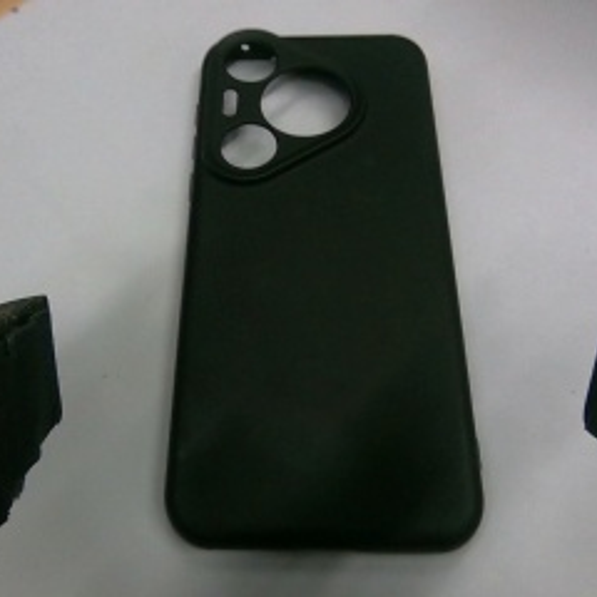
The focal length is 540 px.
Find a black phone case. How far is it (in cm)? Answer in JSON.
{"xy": [324, 461], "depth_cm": 13.1}
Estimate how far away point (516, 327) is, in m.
0.152
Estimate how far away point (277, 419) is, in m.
0.135
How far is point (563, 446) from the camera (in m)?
0.139
